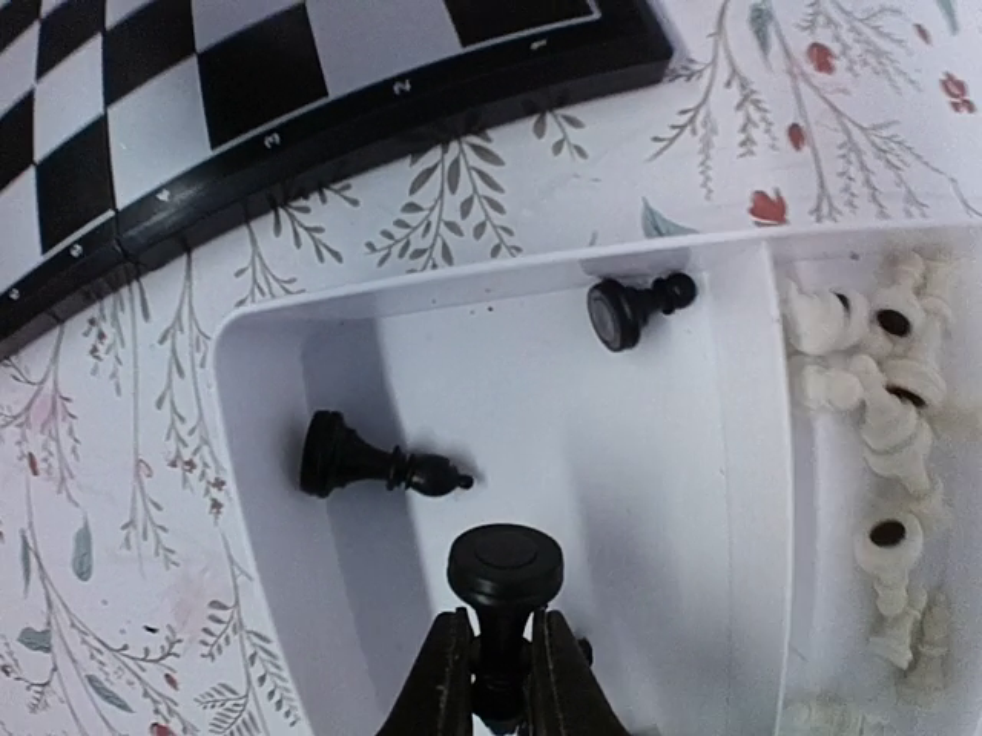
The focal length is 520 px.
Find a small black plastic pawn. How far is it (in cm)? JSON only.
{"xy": [619, 307], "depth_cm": 10.4}
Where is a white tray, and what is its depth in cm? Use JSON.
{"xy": [652, 453], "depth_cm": 11.6}
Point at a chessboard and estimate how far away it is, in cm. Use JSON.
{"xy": [148, 111], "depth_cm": 10.4}
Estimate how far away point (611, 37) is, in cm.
10.0
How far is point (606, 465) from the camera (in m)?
0.117
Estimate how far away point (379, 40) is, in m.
0.101
